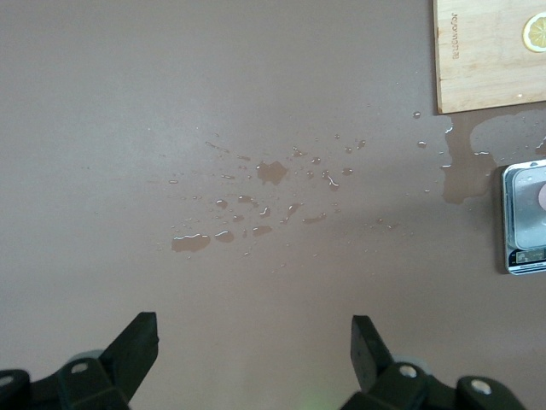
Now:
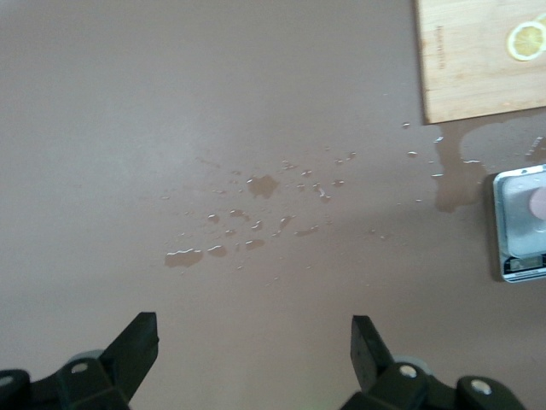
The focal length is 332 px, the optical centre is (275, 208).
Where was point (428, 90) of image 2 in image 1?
[441, 79]
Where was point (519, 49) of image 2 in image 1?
[535, 40]
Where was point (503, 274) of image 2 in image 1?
[508, 266]
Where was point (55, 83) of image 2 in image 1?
[65, 62]
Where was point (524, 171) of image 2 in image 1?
[534, 163]
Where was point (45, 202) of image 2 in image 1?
[52, 183]
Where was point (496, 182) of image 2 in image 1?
[505, 174]
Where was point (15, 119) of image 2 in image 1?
[23, 98]
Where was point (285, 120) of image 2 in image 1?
[296, 106]
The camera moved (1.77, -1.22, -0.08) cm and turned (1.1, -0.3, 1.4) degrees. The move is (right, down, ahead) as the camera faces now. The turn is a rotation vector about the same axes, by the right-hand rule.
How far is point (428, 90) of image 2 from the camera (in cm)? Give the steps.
In image 1: (441, 79)
Lens distortion: small
Without the rotation = (441, 79) rotated by (-1.1, 0.3, -1.4) degrees = (439, 82)
Disparity in x = 439 - 428 = 11 px
Pixels from centre = 439 - 275 = 164 px
Depth = (focal length * move right - pixels from centre * move ahead) / disparity = (332 * 1.77 - 164 * (-0.08)) / 11 = (587.64 - (-13.12)) / 11 = 600.76 / 11 = 54.6 cm
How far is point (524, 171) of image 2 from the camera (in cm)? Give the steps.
In image 1: (534, 163)
Lens distortion: small
Without the rotation = (534, 163) rotated by (-1.1, 0.3, -1.4) degrees = (535, 163)
Disparity in x = 535 - 524 = 11 px
Pixels from centre = 535 - 275 = 260 px
Depth = (focal length * move right - pixels from centre * move ahead) / disparity = (332 * 1.77 - 260 * (-0.08)) / 11 = (587.64 - (-20.8)) / 11 = 608.44 / 11 = 55.3 cm
